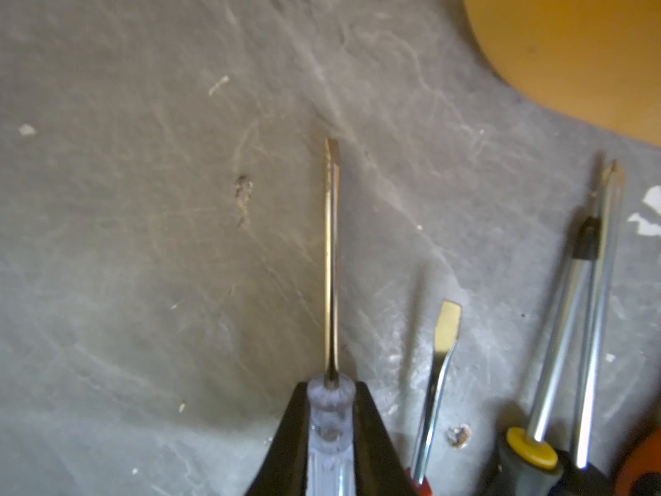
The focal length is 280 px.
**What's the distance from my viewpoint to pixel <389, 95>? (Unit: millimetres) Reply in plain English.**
Looks like 80 millimeters.

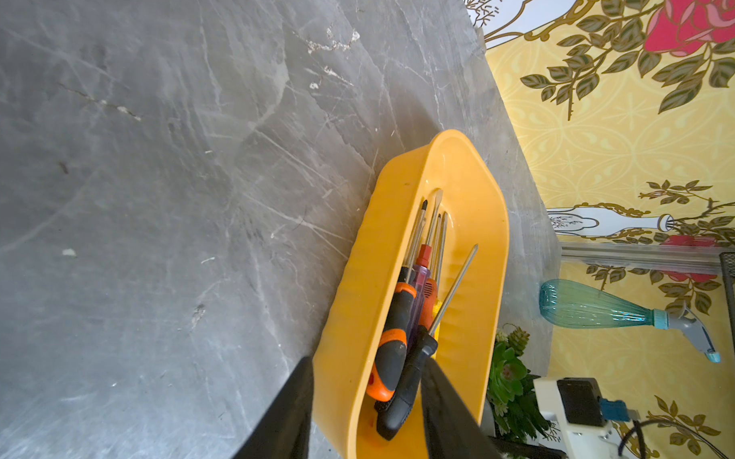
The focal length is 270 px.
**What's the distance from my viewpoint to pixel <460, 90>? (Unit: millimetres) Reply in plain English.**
Looks like 358 millimeters.

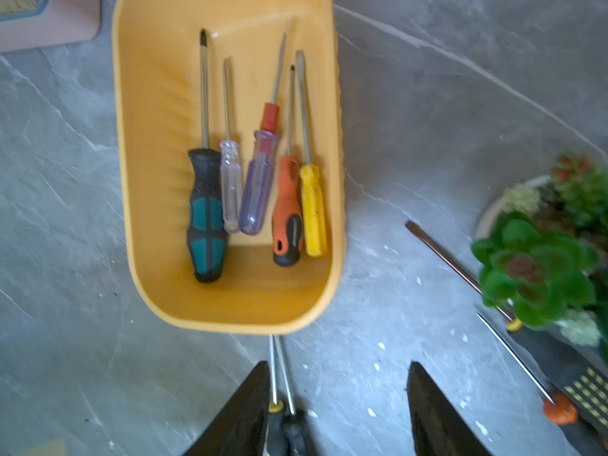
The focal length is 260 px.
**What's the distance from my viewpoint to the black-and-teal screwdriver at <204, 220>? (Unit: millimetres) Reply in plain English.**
Looks like 233 millimeters.

